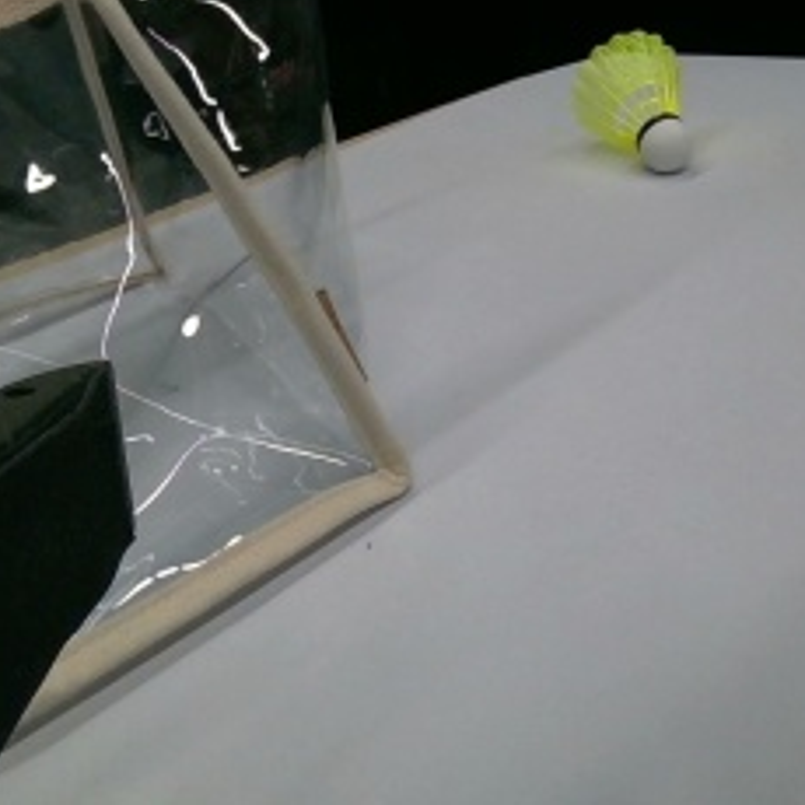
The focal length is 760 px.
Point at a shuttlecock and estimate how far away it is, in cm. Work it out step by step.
Position in the image: (642, 99)
Edge pixels: (576, 115), (679, 98)
Apparent span = √((679 - 576)² + (115 - 98)²) = 104 px
Physical span ≈ 6.0 cm
Distance = focal length × physical span / apparent span = 760 × 6.0 / 104 = 43.8 cm
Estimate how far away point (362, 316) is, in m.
0.313
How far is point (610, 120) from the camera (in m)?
0.424
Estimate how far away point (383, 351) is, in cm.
28.7
